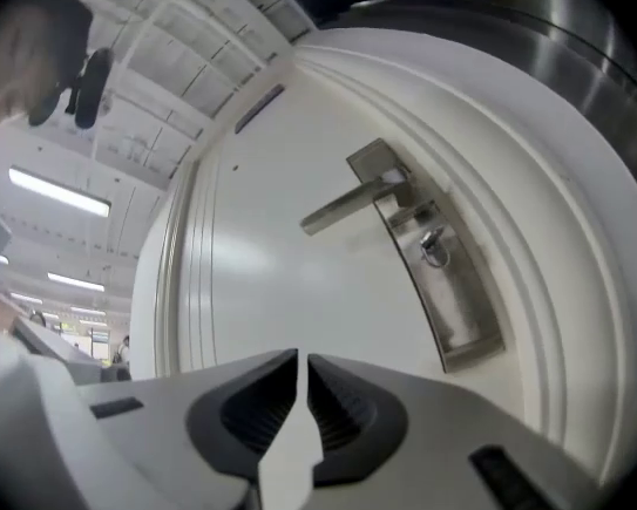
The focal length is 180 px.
what depth is the spot at 318,256 at
Use millimeters. A rough figure will do.
=> 266 millimetres
What's the z-distance of the key @ 432,246 from the camera? Use millimeters. A rough figure will do.
=> 177 millimetres
Estimate the real-world distance between the handle @ 357,205 and the key @ 432,246. Use millimeters. A rough figure will do.
=> 94 millimetres
Quick one: depth of the handle @ 357,205? Use millimeters. A rough figure will do.
=> 180 millimetres
How do the spot at 217,346 and the spot at 156,368 compare, which is closer to the camera?
=> the spot at 217,346
